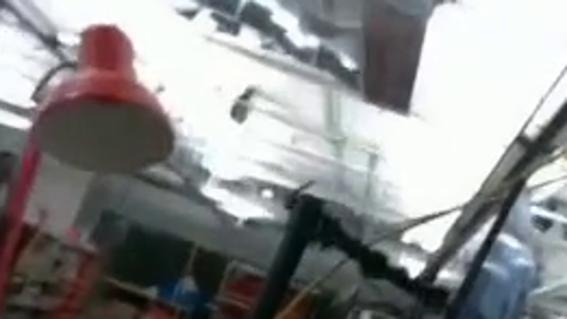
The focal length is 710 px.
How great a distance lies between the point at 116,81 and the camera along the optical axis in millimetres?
740

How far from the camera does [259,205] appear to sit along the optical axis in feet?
15.488

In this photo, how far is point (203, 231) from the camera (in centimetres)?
460.5

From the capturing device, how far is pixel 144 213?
15.169ft

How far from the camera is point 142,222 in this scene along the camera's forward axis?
460.3cm

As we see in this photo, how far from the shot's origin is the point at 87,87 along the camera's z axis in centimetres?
73.2
